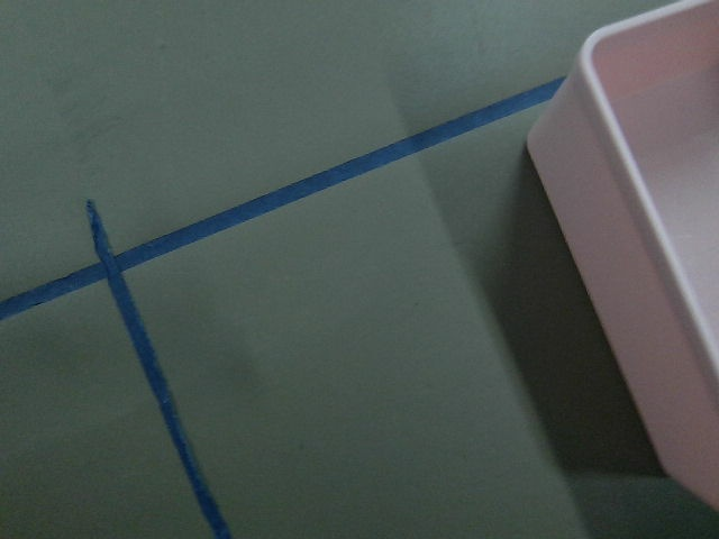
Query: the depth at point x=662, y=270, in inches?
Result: 8.5
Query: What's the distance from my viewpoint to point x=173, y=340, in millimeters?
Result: 302
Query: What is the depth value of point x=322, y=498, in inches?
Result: 11.7
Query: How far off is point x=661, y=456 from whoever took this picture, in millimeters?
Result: 293
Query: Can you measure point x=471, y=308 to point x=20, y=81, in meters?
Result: 0.300
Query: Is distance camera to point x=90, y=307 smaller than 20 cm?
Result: No
